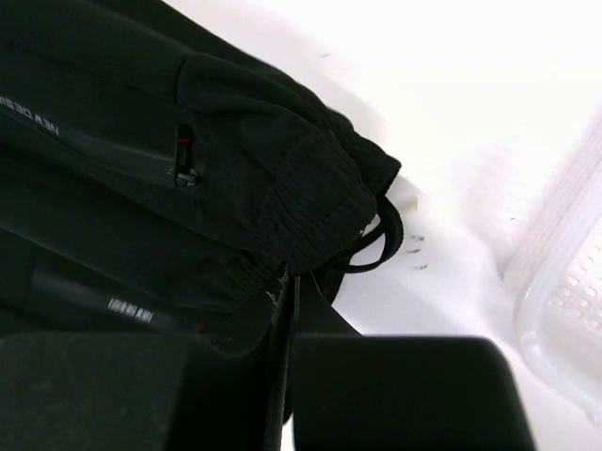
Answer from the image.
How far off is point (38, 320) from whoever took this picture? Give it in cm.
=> Approx. 29.3 cm
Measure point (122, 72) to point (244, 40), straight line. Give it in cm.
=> Approx. 12.0 cm
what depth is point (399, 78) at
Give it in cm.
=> Approx. 27.9 cm
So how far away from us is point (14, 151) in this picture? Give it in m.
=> Approx. 0.241 m
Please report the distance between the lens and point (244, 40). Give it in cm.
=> Approx. 28.0 cm
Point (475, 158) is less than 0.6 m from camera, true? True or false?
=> True
